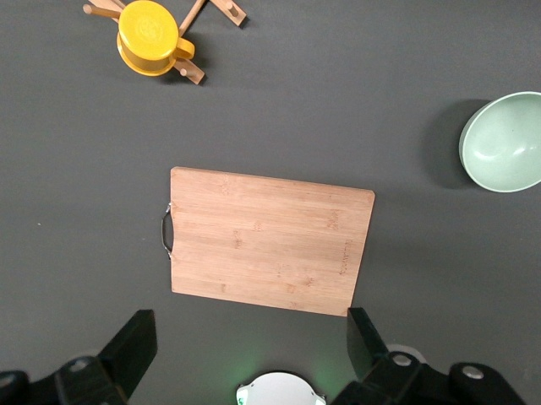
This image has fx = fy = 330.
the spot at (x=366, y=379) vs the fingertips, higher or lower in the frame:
lower
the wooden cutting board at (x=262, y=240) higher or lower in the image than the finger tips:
higher
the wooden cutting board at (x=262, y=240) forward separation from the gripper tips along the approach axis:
391 millimeters
